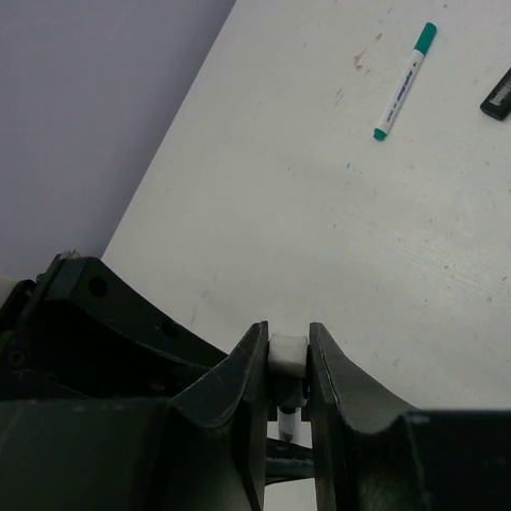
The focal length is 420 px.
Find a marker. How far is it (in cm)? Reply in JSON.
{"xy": [429, 31], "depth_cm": 40.0}
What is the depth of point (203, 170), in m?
0.570
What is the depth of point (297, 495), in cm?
35.8
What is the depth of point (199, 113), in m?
0.617
